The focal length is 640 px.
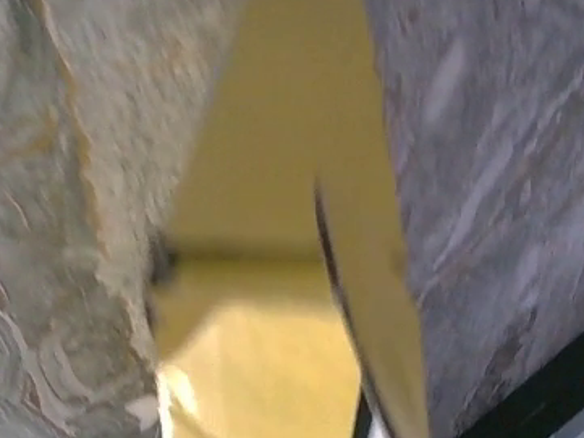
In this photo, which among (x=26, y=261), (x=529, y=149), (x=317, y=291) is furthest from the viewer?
(x=529, y=149)

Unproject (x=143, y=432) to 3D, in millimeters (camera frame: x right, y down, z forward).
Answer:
(-65, 94, 273)

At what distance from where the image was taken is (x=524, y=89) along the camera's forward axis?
26.8 cm

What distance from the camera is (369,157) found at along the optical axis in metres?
0.11

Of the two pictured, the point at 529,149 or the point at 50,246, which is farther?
the point at 529,149

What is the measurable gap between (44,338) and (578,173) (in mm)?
263

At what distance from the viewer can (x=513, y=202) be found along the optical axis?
0.31 metres

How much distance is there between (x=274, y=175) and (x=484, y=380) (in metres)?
0.36

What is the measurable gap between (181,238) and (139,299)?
0.16 metres

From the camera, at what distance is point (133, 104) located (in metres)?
0.19

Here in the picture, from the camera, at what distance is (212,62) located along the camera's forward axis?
19.3 centimetres

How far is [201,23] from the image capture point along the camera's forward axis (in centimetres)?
18.5

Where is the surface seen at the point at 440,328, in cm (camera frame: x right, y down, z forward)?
(8.2, 6.1, 34.5)

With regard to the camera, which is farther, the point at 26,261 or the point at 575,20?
the point at 575,20

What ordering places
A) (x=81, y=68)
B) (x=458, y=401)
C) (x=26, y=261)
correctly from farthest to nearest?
(x=458, y=401) > (x=26, y=261) > (x=81, y=68)

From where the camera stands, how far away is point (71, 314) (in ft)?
0.72

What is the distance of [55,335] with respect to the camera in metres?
0.22

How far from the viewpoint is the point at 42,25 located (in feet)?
0.54

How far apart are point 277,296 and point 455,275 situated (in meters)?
0.26

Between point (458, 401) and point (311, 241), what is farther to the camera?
point (458, 401)

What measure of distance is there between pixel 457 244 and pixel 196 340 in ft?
0.80

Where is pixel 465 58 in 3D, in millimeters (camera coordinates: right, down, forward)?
(65, -60, 242)
